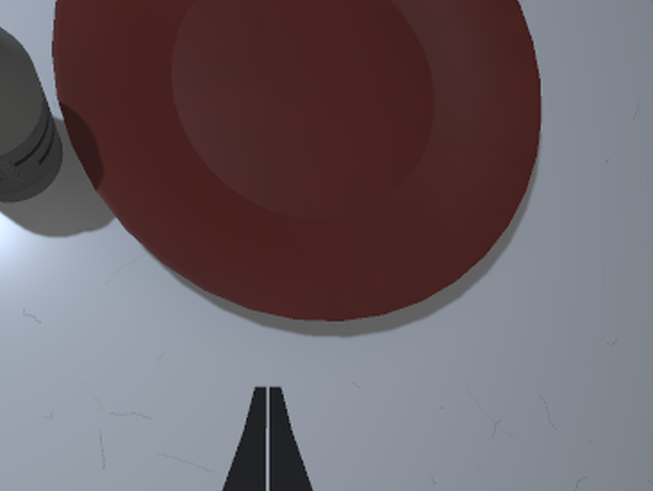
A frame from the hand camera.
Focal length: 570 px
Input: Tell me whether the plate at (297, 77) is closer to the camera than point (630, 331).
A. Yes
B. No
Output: A. Yes
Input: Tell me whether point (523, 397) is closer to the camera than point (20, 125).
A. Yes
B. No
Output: B. No
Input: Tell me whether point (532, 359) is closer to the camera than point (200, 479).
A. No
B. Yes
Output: A. No
